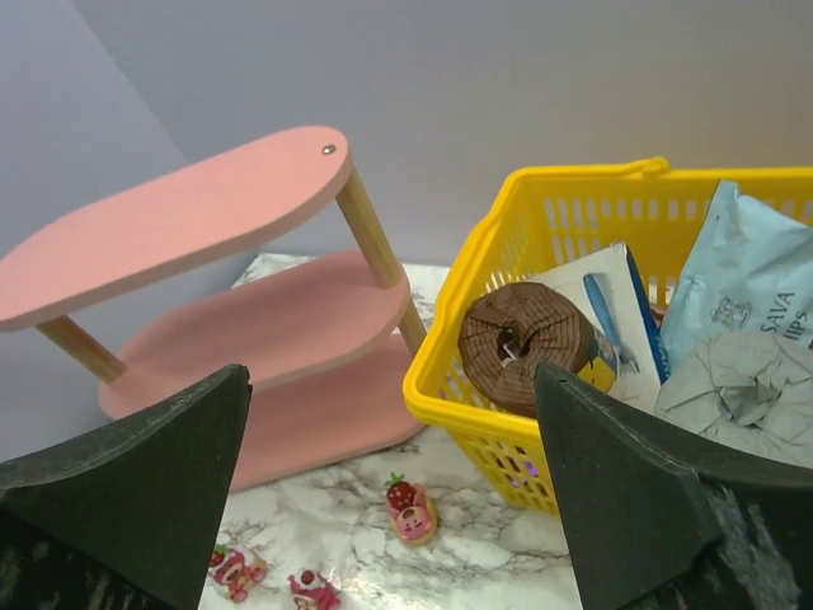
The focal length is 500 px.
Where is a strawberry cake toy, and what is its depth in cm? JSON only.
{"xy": [413, 514], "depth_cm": 53.8}
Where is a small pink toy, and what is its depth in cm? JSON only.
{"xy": [311, 590], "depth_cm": 50.1}
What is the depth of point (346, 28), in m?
0.606
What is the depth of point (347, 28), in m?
0.605
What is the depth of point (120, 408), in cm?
56.0
